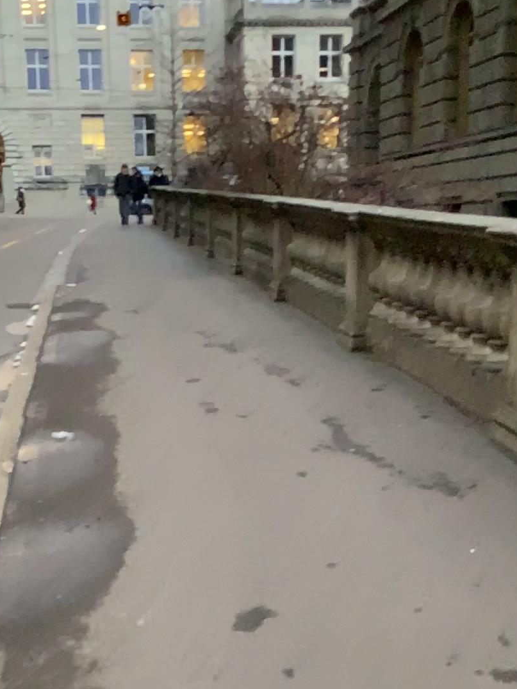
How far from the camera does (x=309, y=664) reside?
293 centimetres

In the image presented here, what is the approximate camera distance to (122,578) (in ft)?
11.8

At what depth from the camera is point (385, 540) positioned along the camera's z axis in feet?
12.8

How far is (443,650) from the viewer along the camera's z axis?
3.00 meters

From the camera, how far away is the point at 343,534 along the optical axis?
13.0 feet

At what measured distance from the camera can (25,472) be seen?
193 inches

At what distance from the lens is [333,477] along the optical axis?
15.1 ft

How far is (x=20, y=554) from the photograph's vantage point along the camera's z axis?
3.85m
